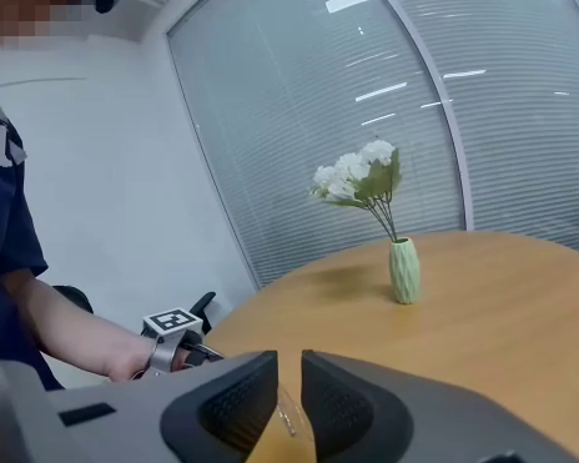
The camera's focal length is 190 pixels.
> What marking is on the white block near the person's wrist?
It has a black-and-white square marker pattern.
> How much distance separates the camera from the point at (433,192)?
Roughly 62.8 cm
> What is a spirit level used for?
It checks whether a surface is perfectly horizontal or vertical.
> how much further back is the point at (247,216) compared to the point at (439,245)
Roughly 49.0 cm
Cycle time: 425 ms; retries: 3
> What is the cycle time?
425 ms
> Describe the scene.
A round wooden table holds a vase of white flowers in front of glass panels with horizontal blinds. On the left, a person in dark blue has a device with a black-and-white marker at the wrist. Dark gripper jaws show at the bottom of the view.
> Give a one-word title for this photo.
Bouquet
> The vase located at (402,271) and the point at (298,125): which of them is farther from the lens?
The point at (298,125)
